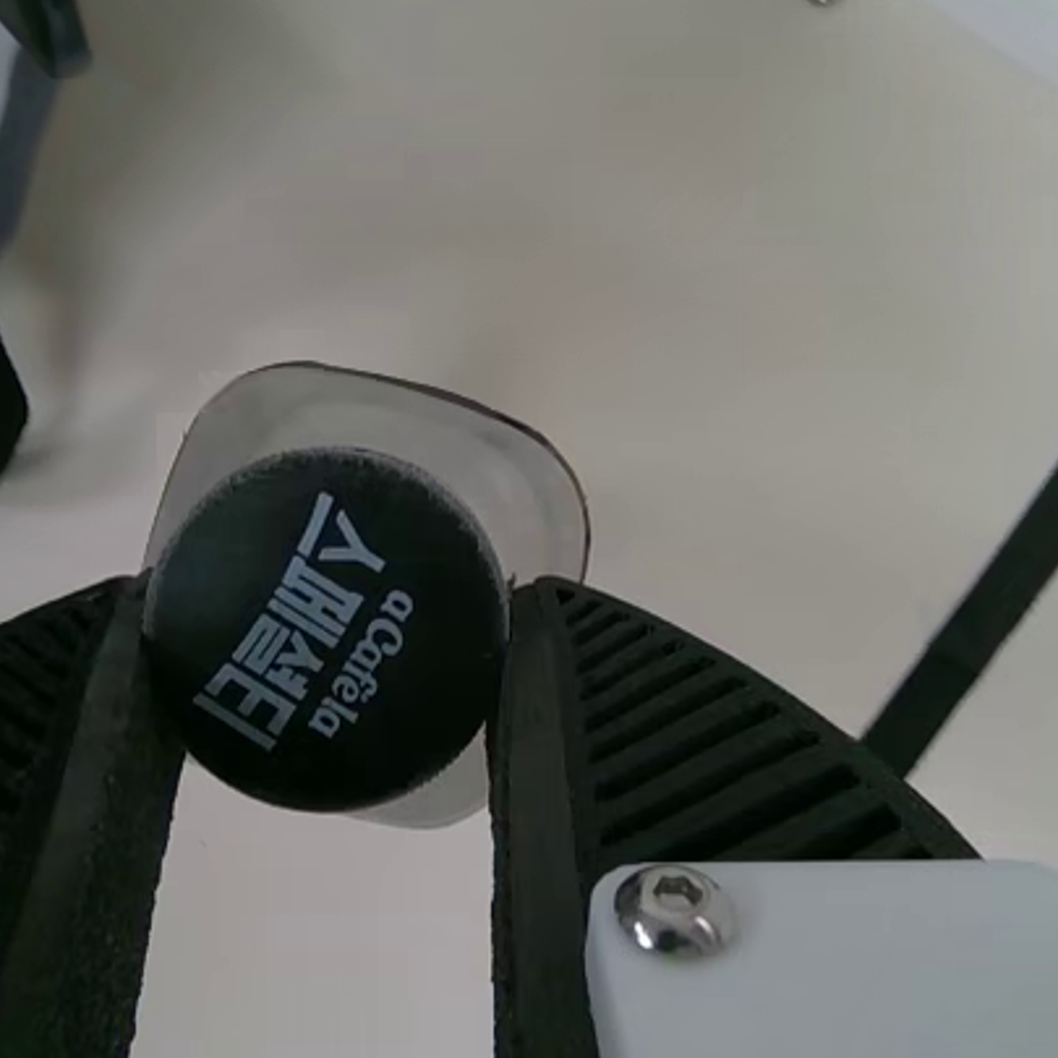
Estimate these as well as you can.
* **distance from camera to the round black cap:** 106 mm
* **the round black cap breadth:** 37 mm
